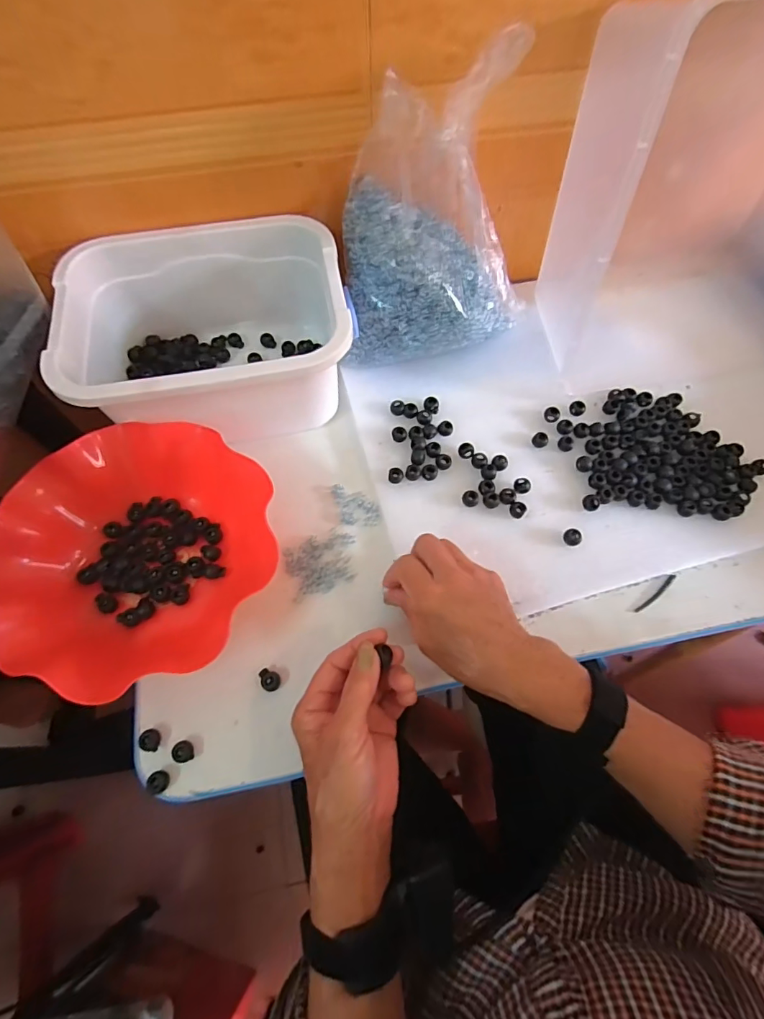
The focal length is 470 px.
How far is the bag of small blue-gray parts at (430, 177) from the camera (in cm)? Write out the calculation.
Endpoints: (500, 31), (478, 342)
Real size ≈ 29.0 cm
Apparent size = sqrt((500 - 478)^2 + (342 - 31)^2) = 312 px
Depth = focal length * real size / apparent size = 470 * 29.0 / 312 = 43.7 cm
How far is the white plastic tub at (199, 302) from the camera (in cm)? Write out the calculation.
Endpoints: (49, 329), (352, 329)
Real size ≈ 29.9 cm
Apparent size = 352 - 49 = 303 px
Depth = focal length * real size / apparent size = 470 * 29.9 / 303 = 46.4 cm
